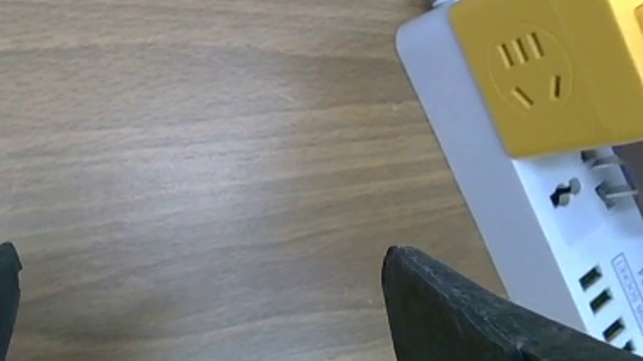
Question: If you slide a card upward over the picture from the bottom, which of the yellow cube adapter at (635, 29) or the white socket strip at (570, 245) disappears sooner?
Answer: the white socket strip

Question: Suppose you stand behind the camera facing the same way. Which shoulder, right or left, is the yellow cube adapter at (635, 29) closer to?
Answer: right

